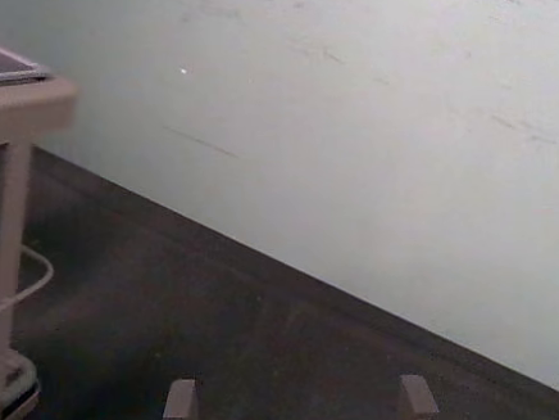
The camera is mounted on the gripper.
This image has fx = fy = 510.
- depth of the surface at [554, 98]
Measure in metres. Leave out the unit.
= 0.599
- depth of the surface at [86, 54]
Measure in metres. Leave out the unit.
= 0.747
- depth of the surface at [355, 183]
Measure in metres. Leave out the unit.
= 0.704
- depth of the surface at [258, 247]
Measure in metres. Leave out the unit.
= 0.784
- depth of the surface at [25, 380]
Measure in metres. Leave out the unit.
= 0.233
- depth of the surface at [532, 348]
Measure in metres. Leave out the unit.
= 0.716
